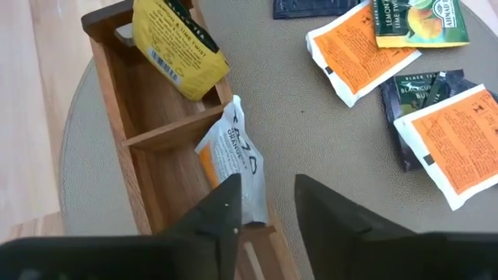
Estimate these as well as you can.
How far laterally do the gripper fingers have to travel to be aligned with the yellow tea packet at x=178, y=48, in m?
0.051 metres to the left.
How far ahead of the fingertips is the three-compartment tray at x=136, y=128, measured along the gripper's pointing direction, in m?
Roughly 0.074 metres.
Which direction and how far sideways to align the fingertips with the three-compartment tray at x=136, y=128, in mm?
89 millimetres to the left.
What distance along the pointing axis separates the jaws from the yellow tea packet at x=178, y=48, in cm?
Roughly 6.2 centimetres.
